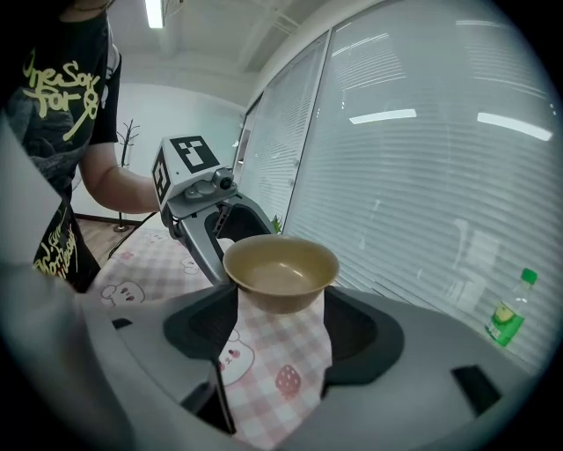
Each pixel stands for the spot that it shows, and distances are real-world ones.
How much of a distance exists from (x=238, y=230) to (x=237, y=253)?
11.2 centimetres

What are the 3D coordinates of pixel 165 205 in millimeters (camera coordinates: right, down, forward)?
(-135, -19, 124)

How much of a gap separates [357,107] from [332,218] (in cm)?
42.9

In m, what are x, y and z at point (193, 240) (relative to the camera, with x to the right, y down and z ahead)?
(-0.091, 0.019, 0.119)

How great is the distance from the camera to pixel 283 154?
0.744 metres

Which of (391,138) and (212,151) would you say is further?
(391,138)

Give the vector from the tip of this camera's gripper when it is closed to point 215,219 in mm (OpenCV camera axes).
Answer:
(-80, -56, 53)

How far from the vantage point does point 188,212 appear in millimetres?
129

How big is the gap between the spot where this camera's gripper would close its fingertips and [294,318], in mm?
178

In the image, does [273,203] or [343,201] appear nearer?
[343,201]

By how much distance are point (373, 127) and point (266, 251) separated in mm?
492

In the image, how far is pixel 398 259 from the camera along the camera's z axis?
26.6 centimetres

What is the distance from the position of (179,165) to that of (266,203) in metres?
0.758

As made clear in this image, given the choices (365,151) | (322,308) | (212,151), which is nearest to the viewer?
(212,151)

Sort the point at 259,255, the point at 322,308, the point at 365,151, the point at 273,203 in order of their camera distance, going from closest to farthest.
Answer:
the point at 259,255
the point at 322,308
the point at 365,151
the point at 273,203

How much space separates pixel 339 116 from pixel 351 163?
0.749 ft

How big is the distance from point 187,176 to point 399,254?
0.441 m

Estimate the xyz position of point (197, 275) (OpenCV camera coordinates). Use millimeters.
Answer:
(-196, 123, 263)

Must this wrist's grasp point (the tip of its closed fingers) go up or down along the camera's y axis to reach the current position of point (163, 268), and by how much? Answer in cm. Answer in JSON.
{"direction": "down", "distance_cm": 5.4}

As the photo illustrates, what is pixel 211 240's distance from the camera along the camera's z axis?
132 millimetres

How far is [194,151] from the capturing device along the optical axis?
0.443ft

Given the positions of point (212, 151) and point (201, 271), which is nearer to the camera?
point (212, 151)

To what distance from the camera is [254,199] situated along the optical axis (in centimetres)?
105.6

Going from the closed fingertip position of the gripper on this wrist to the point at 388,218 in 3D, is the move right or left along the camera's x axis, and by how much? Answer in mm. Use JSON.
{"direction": "right", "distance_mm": 289}

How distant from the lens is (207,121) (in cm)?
172.5

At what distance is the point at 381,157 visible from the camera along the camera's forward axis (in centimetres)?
31.0

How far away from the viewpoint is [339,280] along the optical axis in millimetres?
397
